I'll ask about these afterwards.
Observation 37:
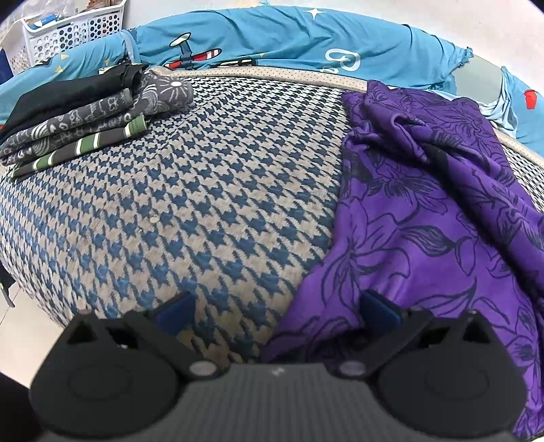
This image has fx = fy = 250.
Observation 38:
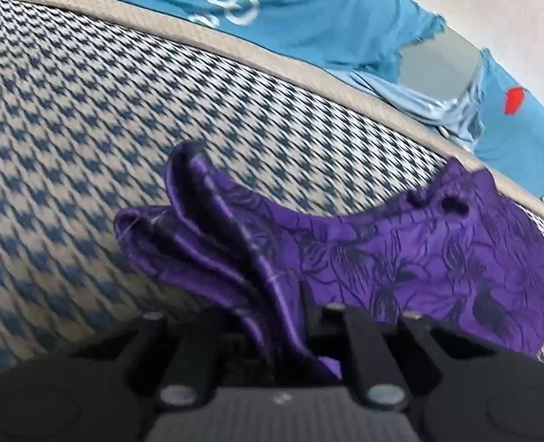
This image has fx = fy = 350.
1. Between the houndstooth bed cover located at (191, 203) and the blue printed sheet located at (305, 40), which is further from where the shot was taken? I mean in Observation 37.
The blue printed sheet.
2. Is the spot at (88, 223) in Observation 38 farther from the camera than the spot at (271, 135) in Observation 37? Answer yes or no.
No.
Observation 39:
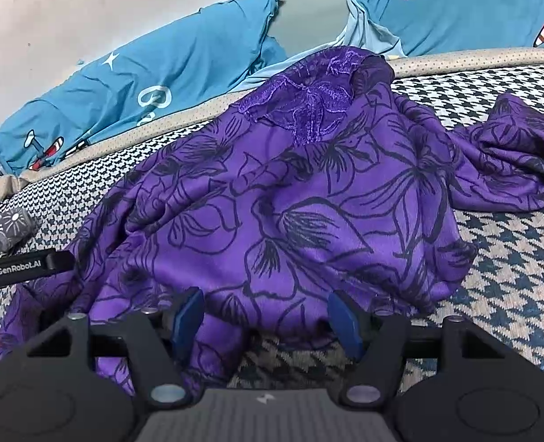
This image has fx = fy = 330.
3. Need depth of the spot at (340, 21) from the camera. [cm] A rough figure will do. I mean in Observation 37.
38 cm.
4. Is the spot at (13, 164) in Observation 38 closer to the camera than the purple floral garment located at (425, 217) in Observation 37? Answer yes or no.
No.
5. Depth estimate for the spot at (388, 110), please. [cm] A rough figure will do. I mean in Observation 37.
23 cm.
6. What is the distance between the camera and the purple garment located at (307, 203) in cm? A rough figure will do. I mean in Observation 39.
22 cm.
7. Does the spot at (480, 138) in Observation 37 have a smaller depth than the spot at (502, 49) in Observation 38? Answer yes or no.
Yes.
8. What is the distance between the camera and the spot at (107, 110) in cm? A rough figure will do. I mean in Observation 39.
58 cm.
